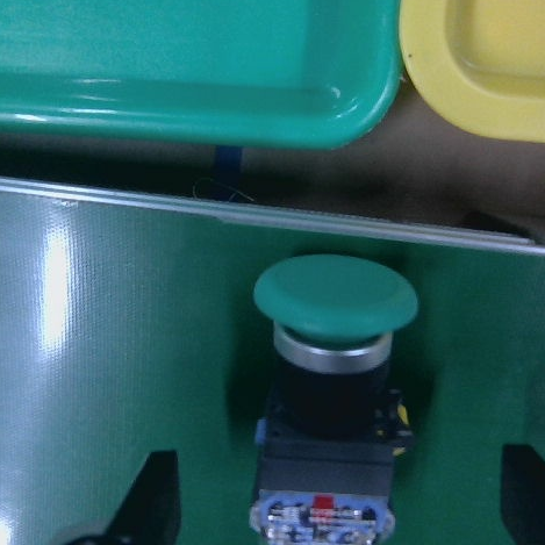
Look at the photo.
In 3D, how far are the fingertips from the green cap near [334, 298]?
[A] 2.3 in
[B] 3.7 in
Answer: A
